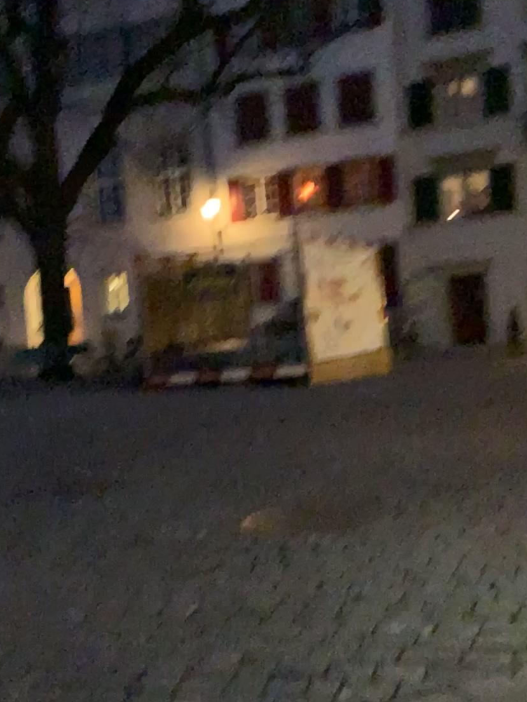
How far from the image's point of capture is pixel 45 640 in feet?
11.5

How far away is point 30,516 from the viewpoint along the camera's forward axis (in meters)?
4.95

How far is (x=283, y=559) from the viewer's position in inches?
170

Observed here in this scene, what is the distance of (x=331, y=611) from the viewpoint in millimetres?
3660

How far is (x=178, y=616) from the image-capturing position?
3.67 m

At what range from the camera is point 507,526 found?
14.9ft

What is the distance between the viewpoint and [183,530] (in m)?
4.66

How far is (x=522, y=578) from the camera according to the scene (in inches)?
154
